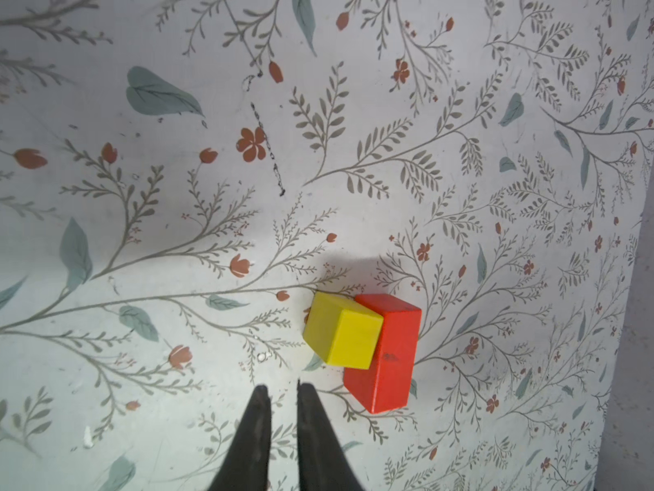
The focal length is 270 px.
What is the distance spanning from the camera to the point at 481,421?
290mm

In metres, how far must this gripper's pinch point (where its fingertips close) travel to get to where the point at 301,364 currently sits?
0.08

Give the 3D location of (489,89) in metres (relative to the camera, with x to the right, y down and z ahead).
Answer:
(0.119, -0.110, 0.225)

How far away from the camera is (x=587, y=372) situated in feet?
1.28

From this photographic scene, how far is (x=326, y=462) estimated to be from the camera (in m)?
0.06

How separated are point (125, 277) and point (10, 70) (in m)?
0.09

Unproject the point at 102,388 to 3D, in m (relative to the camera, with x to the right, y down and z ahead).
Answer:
(-0.107, 0.064, 0.118)

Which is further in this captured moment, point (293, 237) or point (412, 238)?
point (412, 238)

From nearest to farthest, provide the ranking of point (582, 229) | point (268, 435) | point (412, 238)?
point (268, 435) → point (412, 238) → point (582, 229)

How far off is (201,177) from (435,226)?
0.549 ft

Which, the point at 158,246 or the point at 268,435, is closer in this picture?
the point at 268,435

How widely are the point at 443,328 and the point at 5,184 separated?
0.28 meters

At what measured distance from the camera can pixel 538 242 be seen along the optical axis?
0.955ft

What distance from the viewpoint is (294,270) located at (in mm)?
162

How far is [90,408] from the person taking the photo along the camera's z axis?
116 mm

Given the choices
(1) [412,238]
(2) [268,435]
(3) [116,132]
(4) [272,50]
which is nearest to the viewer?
(2) [268,435]

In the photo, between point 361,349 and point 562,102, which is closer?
point 361,349

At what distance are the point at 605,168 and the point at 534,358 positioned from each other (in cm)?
19.9

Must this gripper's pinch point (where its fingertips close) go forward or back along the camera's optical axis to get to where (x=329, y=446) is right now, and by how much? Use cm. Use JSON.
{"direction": "back", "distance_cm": 2.7}

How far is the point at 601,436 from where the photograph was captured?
1.468ft

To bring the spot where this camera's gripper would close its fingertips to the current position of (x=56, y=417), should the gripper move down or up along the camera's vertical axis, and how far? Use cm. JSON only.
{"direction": "down", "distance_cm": 2.4}

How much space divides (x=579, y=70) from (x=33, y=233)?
414 millimetres

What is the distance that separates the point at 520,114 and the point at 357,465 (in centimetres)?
28.9

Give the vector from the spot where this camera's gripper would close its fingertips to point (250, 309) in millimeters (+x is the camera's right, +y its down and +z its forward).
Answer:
(-29, -16, 58)

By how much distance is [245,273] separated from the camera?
0.15 m

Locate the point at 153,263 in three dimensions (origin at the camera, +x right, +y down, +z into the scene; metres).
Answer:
(-0.084, 0.008, 0.122)

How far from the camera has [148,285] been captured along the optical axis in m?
0.12
